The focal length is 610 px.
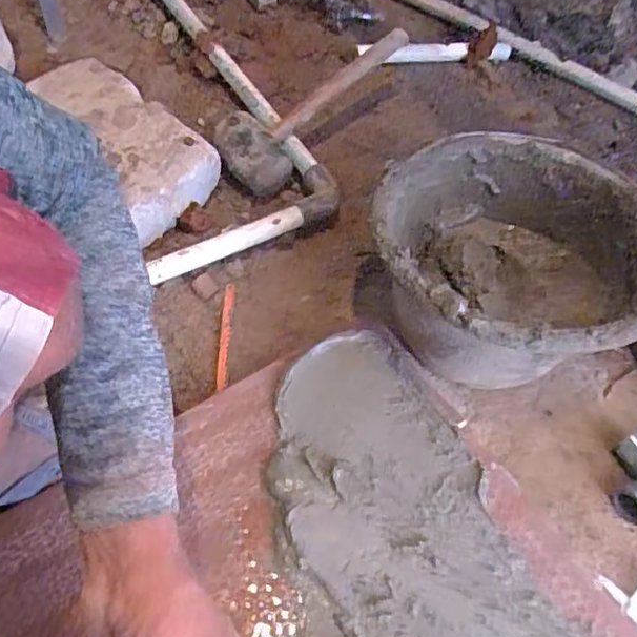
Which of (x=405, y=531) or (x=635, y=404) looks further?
(x=635, y=404)

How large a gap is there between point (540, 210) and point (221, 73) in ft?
1.568

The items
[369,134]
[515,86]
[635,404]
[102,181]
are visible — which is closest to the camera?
[102,181]

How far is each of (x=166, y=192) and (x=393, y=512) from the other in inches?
16.33

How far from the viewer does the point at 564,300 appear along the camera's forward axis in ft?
1.949

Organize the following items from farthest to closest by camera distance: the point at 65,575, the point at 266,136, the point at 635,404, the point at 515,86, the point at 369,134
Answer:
the point at 515,86 > the point at 369,134 > the point at 266,136 > the point at 635,404 > the point at 65,575

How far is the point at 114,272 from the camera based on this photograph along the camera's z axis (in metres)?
0.345

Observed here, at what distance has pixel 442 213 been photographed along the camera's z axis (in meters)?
0.674

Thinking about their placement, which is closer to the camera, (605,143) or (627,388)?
(627,388)

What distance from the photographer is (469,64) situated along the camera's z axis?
0.979 metres

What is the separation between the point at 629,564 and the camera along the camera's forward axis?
0.592 m

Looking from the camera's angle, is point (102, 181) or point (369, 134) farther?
point (369, 134)

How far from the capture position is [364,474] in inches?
22.83

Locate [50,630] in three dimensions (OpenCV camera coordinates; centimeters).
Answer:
(-21.9, 25.3, 49.7)

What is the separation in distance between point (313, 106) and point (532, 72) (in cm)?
41.5

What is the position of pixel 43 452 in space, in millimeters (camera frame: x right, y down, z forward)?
(-255, 124, 556)

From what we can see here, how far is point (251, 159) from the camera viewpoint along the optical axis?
29.41 inches

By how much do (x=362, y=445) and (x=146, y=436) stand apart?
29.8cm

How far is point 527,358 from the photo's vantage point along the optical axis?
1.822 ft

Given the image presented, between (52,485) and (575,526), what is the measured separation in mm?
477

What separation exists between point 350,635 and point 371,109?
680mm

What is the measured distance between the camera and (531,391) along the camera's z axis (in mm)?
665

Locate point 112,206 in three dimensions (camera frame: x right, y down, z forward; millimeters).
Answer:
(-122, -67, 353)
